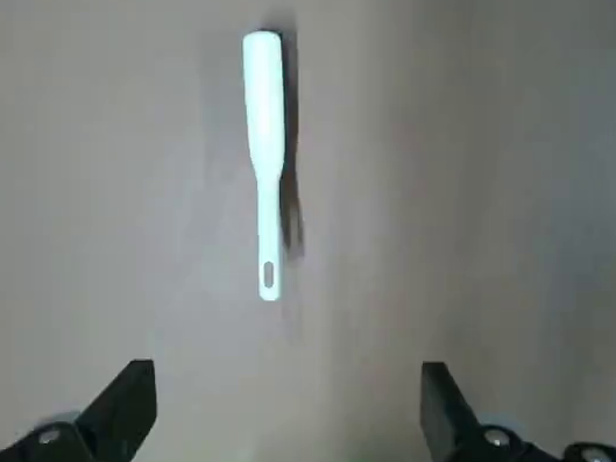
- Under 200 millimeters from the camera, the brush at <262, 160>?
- No.
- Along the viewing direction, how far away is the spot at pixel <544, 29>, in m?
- 0.471 meters.
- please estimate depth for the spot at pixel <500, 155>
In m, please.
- 0.508 meters.
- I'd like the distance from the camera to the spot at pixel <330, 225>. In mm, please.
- 542 millimeters.
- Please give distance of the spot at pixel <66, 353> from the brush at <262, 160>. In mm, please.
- 387 millimeters.
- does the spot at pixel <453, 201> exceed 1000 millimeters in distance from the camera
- No.
